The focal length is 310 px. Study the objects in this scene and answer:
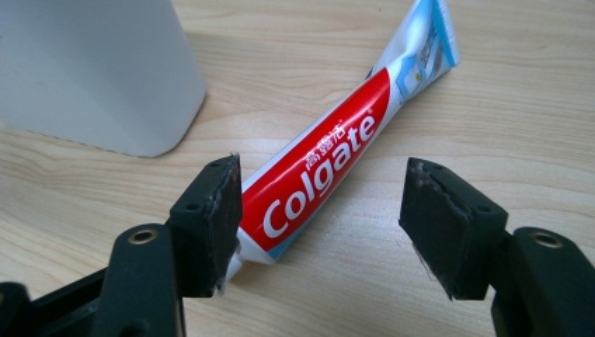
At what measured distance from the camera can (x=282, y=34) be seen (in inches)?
9.36

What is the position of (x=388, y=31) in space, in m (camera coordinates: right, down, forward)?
(0.069, -0.104, 0.230)

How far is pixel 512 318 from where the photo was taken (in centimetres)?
6.3

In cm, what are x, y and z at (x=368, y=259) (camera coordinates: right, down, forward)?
(3.5, 4.5, 14.9)

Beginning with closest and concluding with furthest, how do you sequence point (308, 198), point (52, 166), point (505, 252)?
1. point (505, 252)
2. point (308, 198)
3. point (52, 166)

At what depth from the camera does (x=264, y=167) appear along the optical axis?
13.9 centimetres

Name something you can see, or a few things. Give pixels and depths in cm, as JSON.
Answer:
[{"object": "toothpaste tube", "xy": [330, 164], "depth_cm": 13.5}, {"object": "grey bin", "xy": [90, 69], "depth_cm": 12.6}]

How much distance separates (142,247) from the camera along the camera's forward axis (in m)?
0.062

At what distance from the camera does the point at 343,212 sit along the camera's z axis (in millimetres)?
162

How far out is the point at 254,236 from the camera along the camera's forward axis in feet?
0.404

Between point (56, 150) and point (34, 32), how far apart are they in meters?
0.118

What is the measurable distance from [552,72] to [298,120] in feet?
0.557

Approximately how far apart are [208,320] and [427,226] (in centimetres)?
11.0

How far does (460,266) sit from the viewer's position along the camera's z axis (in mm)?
72

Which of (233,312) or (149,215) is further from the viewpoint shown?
(149,215)

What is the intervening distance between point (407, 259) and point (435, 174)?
7.7cm

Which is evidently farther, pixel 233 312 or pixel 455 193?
pixel 233 312

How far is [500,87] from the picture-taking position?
0.195 m
